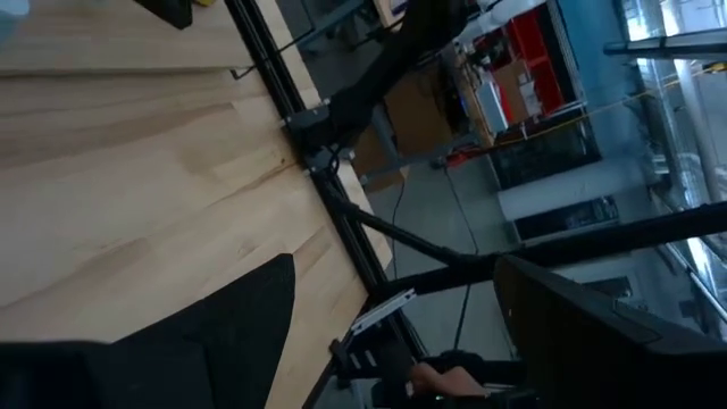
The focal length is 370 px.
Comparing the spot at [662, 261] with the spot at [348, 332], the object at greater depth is the spot at [662, 261].
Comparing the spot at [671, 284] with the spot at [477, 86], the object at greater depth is the spot at [671, 284].
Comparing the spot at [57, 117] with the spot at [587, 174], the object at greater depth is the spot at [587, 174].
